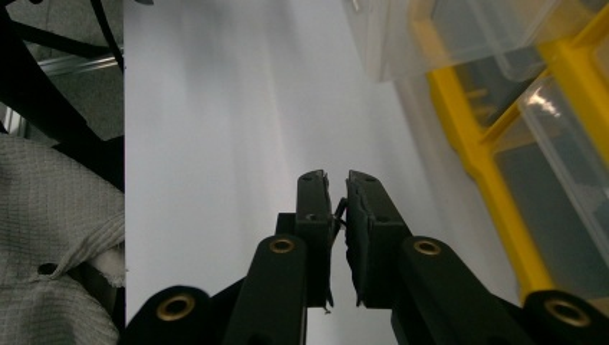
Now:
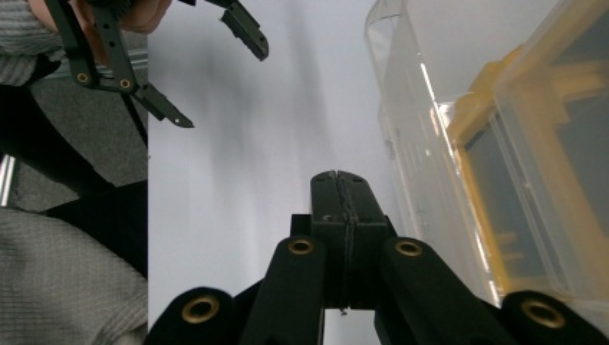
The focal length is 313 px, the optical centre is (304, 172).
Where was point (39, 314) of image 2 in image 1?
[25, 226]
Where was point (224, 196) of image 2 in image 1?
[199, 97]
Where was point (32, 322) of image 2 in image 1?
[18, 233]
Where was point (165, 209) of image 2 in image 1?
[142, 114]
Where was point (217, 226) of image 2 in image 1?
[193, 124]
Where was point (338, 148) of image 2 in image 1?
[311, 43]
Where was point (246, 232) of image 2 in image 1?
[221, 126]
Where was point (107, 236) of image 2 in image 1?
[94, 166]
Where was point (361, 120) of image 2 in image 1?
[333, 16]
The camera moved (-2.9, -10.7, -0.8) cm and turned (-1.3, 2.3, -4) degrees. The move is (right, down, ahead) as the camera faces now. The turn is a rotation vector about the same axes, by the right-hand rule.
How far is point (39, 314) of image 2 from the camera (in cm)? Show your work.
Match in image 1: (25, 226)
Lens distortion: small
With the camera's turn undone = (25, 226) rotated by (1.3, -2.3, 4) degrees = (0, 200)
Parallax in y = 200 − 314 = -114 px
Pixels from centre = 200 − 172 = 28 px
Depth = (focal length × move down − pixels from centre × move ahead) / parallax = (313 × (-10.7) − 28 × (-0.8)) / (-114) = (-3349.1 − (-22.4)) / (-114) = -3326.7 / (-114) = 29.2 cm
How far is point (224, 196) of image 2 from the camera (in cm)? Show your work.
Match in image 1: (199, 97)
Lens distortion: small
With the camera's turn undone = (199, 97) rotated by (1.3, -2.3, 4) degrees = (190, 81)
Parallax in y = 81 − 196 = -115 px
Pixels from centre = 81 − 172 = -91 px
Depth = (focal length × move down − pixels from centre × move ahead) / parallax = (313 × (-10.7) − (-91) × (-0.8)) / (-115) = (-3349.1 − 72.8) / (-115) = -3421.9 / (-115) = 29.8 cm
